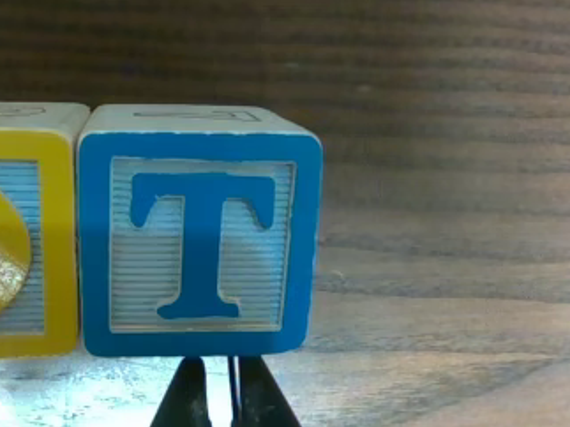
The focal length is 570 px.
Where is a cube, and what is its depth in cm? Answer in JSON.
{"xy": [196, 173], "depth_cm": 6.9}
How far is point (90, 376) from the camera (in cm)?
10.9
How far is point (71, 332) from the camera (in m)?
0.07
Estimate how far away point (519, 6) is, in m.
0.10
